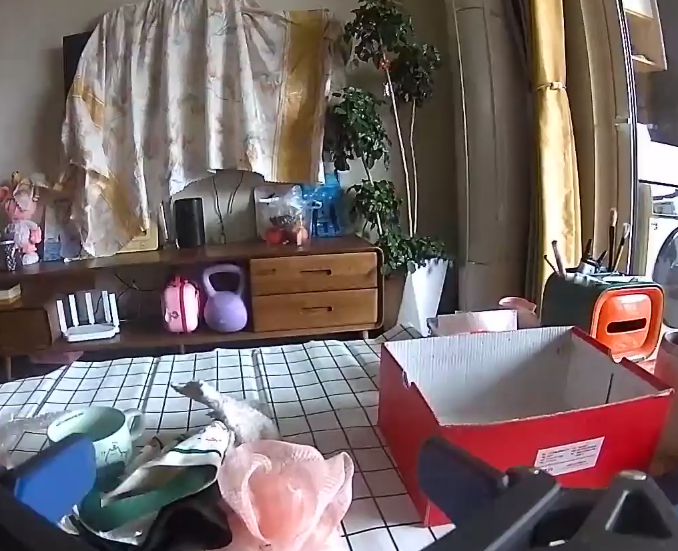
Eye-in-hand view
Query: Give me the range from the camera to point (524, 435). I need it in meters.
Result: 0.38 metres
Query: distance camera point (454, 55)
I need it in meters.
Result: 1.93 metres
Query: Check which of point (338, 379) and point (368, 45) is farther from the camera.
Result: point (368, 45)
